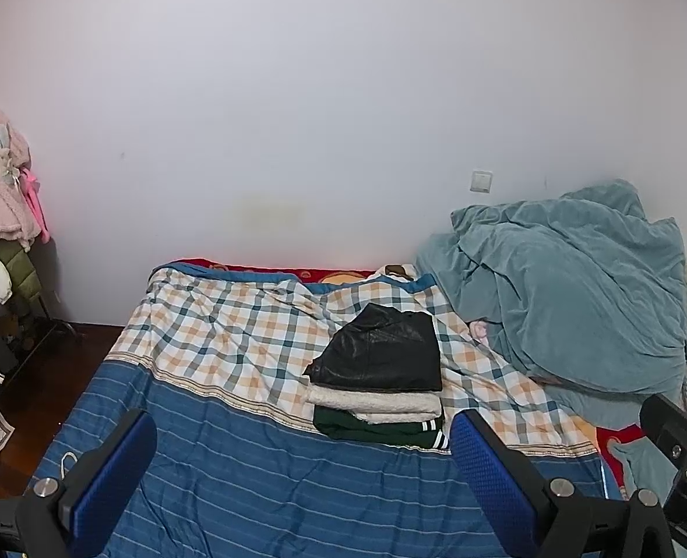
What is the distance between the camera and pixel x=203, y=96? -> about 111.3 cm
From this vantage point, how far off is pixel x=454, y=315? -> about 122.7 cm
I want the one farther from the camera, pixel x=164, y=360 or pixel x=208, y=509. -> pixel x=164, y=360
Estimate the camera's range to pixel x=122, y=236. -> about 138.4 cm
